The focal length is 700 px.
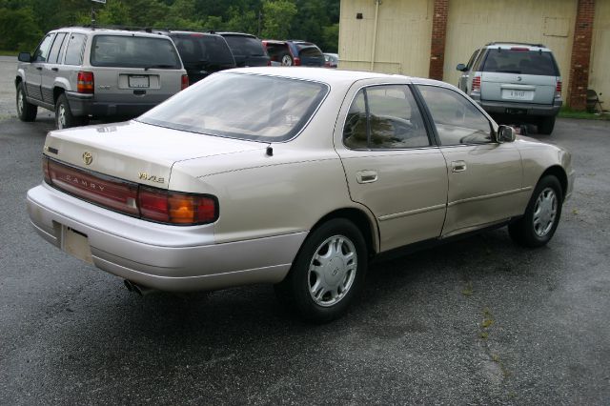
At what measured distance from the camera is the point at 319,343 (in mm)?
4074

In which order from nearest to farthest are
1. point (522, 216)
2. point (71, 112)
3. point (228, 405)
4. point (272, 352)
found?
point (228, 405)
point (272, 352)
point (522, 216)
point (71, 112)

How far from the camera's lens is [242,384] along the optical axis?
3.52 m

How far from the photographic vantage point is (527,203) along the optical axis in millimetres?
5965

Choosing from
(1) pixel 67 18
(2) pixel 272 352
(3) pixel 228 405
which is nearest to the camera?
(3) pixel 228 405

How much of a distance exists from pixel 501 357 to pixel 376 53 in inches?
757

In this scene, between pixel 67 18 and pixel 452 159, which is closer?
pixel 452 159

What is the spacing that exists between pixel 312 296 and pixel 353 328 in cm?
36

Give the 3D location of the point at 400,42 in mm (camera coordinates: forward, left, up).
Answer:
(22141, -3011, 5048)

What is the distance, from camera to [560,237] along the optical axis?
6.67 m

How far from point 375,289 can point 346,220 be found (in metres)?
0.94

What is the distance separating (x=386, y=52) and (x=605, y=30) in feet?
21.1

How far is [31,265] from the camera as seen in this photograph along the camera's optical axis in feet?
17.1

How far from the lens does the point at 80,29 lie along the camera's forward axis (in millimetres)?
11188

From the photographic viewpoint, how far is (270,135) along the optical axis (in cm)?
420

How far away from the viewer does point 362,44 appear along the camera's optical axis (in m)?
22.4

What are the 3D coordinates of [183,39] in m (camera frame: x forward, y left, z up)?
(14.86, 2.56, 3.45)

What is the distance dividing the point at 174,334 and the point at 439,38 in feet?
61.8

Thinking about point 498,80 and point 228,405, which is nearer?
point 228,405

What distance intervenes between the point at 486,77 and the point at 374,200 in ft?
34.4

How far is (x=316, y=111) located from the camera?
431 cm

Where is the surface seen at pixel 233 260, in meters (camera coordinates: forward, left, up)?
(3.69, 0.37, -0.30)

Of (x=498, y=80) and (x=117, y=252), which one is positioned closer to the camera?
(x=117, y=252)
